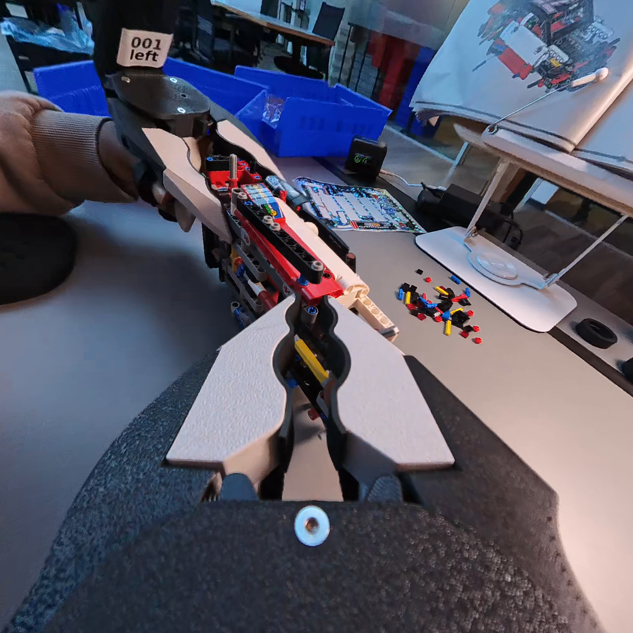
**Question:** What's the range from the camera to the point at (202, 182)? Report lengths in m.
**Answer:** About 0.210 m

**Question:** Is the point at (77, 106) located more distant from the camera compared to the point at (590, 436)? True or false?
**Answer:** True

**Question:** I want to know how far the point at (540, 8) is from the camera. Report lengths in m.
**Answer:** About 0.327 m

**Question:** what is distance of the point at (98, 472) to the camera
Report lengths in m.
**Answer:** About 0.060 m

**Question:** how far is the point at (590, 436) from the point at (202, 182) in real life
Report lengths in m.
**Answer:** About 0.406 m

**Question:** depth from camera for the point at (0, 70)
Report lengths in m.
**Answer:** About 2.387 m

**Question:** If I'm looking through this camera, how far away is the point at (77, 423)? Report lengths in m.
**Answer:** About 0.185 m

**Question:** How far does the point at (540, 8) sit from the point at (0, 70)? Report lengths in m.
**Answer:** About 3.864 m

